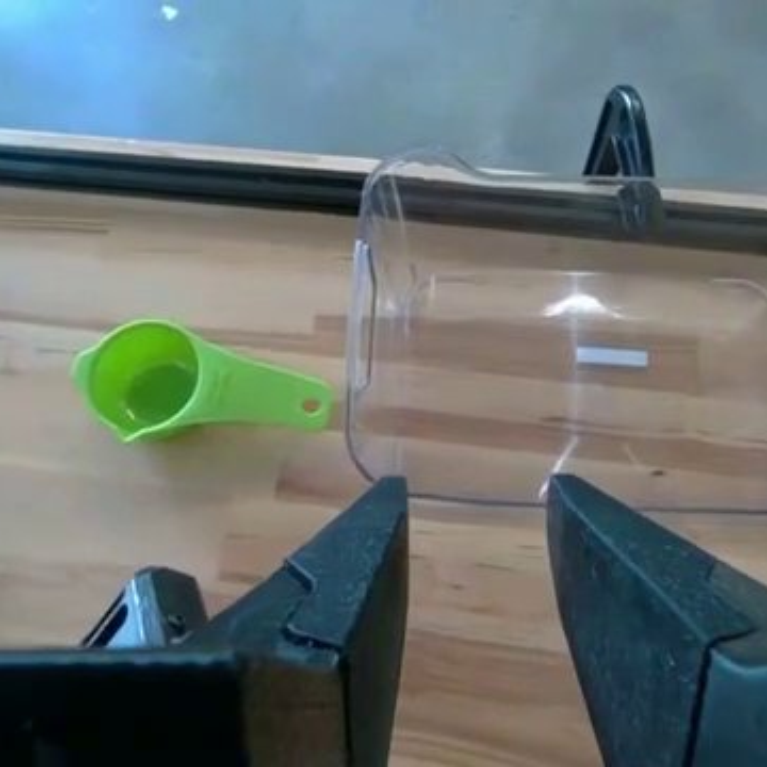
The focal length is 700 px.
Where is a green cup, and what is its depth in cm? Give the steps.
Location: (162, 382)
Edges: (78, 385), (292, 370)
Size in the image = √((292 - 78)² + (385 - 370)²) = 215 px
Physical size ≈ 11.7 cm
Distance = focal length · physical size / size in the image = 700 · 11.7 / 215 = 38.1 cm
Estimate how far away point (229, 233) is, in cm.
44.2
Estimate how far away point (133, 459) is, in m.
0.40
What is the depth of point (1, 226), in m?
0.45
